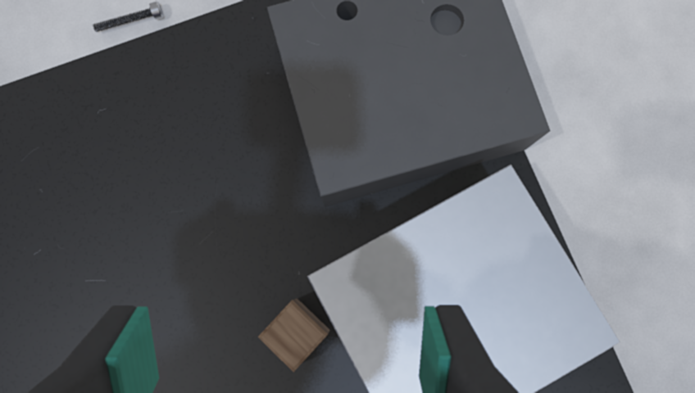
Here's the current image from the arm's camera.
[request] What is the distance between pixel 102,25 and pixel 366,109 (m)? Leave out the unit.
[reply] 0.163
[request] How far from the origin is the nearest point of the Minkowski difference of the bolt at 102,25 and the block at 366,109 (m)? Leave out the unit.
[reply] 0.067
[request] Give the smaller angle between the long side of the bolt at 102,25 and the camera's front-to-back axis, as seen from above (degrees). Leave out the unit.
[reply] 78
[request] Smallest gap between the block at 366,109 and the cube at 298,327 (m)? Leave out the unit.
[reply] 0.050
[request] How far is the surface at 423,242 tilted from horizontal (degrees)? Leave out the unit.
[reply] 0
